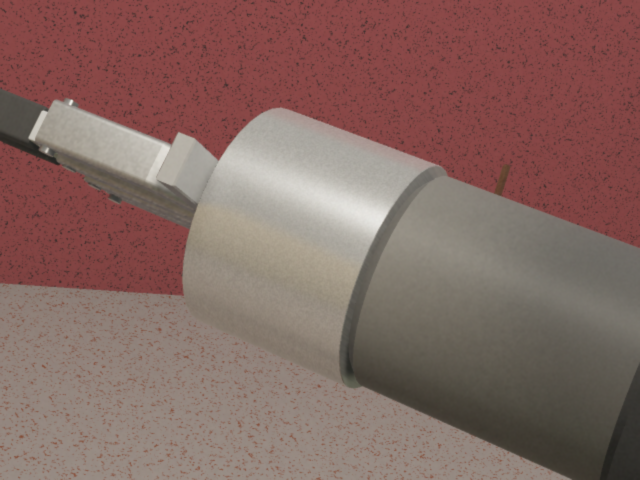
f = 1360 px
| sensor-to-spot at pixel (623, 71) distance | 3.11 m |
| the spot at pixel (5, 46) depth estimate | 2.67 m |
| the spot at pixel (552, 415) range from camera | 0.33 m |
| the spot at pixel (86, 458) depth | 2.42 m |
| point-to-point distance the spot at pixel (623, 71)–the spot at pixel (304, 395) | 1.06 m |
